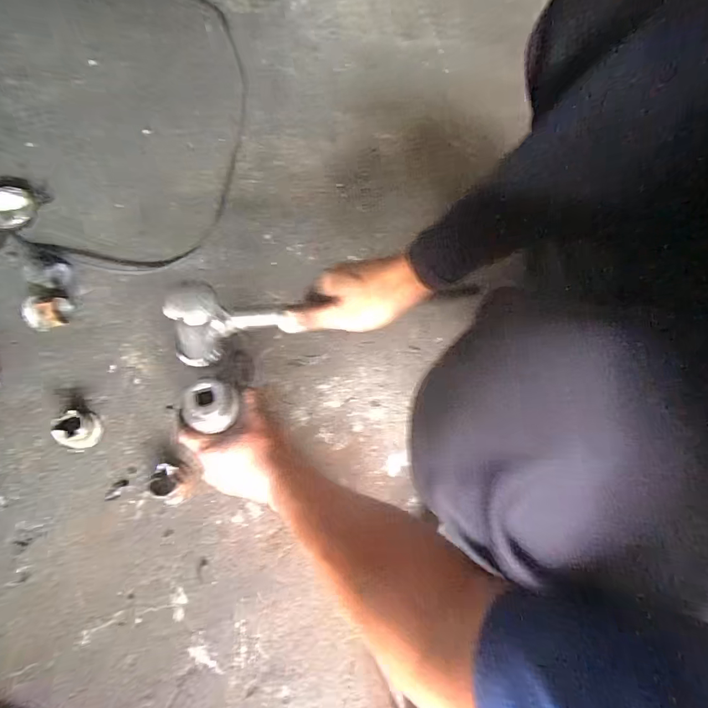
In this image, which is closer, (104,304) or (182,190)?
(104,304)

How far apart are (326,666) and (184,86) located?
1.069 meters

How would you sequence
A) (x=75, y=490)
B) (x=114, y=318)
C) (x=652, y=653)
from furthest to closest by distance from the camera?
(x=114, y=318)
(x=75, y=490)
(x=652, y=653)

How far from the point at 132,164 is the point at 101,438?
524 millimetres

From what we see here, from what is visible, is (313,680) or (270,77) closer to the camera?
(313,680)

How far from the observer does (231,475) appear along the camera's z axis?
501mm

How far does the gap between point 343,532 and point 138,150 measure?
0.819m

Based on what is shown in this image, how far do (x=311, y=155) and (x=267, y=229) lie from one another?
0.206m

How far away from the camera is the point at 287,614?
51.9cm

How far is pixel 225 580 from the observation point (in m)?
0.532

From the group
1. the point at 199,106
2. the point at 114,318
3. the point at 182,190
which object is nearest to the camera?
the point at 114,318

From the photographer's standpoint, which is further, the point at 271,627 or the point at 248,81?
the point at 248,81

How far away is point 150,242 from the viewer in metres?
0.742

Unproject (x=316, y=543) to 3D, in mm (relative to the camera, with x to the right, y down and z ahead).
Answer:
(-31, 155, 352)

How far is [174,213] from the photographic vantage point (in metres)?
0.768

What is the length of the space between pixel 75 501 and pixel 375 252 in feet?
1.905

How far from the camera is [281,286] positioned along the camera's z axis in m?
0.711

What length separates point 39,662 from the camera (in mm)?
487

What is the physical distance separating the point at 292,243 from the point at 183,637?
59.0 centimetres

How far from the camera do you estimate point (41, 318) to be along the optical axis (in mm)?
638

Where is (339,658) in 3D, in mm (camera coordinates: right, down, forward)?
(-17, 358, 504)

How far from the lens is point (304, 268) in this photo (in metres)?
0.730

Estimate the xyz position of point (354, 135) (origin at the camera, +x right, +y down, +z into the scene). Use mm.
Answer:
(2, -449, 881)
